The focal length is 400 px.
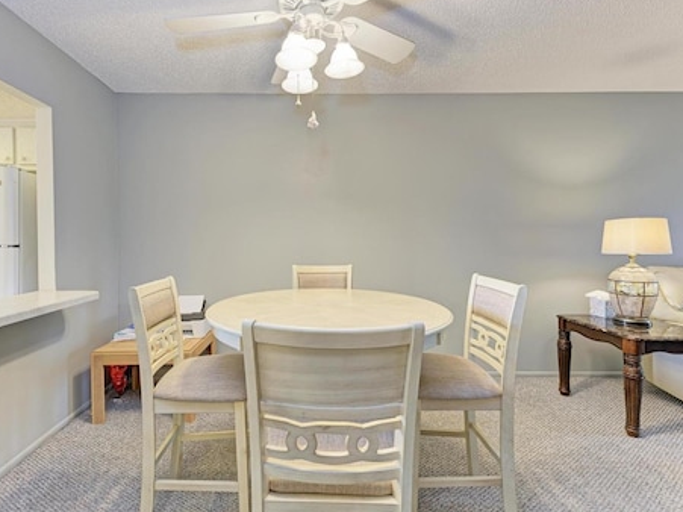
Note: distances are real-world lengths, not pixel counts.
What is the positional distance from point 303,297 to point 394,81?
6.24ft

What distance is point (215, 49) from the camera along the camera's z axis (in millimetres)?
2362

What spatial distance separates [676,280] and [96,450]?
391cm

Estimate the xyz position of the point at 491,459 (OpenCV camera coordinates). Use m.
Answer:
(0.75, 1.04, 2.19)

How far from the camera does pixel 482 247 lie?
11.2 ft

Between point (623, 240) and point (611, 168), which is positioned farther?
point (611, 168)

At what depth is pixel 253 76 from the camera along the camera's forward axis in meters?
2.79

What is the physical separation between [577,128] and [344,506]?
3447 millimetres

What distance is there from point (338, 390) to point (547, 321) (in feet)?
9.85

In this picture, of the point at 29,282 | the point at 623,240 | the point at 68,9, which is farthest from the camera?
the point at 623,240

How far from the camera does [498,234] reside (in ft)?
11.2

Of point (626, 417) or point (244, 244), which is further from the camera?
point (244, 244)

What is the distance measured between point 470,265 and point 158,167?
267cm

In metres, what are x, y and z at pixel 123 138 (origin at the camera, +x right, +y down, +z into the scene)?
(-1.77, -0.95, 3.06)

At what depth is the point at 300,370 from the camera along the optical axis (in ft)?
3.14

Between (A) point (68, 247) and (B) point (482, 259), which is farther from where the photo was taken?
(B) point (482, 259)

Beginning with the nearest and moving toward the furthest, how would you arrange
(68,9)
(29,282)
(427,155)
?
(68,9) → (29,282) → (427,155)

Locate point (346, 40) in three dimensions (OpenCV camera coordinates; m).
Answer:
(0.01, -0.94, 1.73)

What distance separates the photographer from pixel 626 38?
2480 millimetres

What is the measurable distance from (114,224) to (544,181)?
3.48 meters

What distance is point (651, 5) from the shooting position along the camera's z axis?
6.97 ft

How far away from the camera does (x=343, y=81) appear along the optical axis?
2.96 meters

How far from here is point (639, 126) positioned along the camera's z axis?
3.46 metres
